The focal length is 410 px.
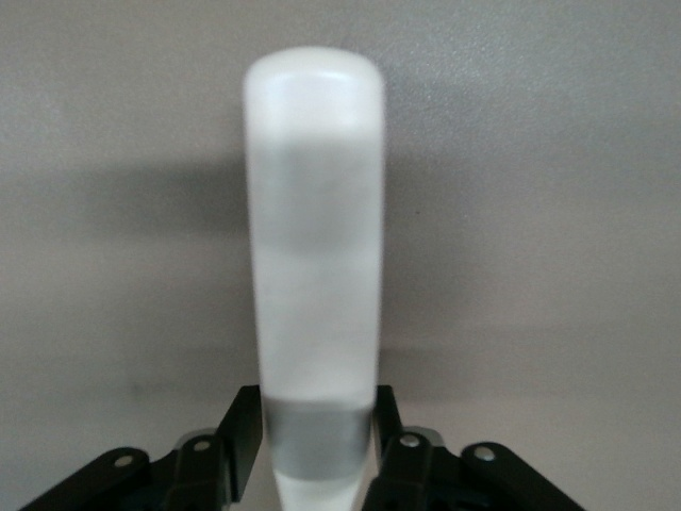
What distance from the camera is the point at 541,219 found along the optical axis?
16.0 cm

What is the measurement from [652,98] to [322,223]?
13.0cm

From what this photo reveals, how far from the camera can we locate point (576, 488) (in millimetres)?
196

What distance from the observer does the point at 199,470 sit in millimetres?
103

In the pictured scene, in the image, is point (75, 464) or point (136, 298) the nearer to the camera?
point (136, 298)

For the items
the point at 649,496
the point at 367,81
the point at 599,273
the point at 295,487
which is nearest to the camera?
the point at 367,81

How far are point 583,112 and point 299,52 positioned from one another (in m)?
0.108

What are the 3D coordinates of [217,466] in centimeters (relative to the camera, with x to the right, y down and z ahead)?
(-3.2, 5.4, 10.6)

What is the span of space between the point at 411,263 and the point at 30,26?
0.544ft

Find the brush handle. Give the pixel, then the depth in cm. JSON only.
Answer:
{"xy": [315, 213], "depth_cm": 11.2}

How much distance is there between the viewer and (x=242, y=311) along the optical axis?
176 mm

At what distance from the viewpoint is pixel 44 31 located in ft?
0.486

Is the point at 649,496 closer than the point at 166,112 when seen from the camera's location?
No

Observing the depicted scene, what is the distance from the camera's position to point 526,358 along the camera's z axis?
0.582ft

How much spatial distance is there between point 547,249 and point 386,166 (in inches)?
2.85

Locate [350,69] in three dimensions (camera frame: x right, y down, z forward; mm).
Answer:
(2, -48, 106)

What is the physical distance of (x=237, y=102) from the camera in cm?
15.2

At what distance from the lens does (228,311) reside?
0.577 ft
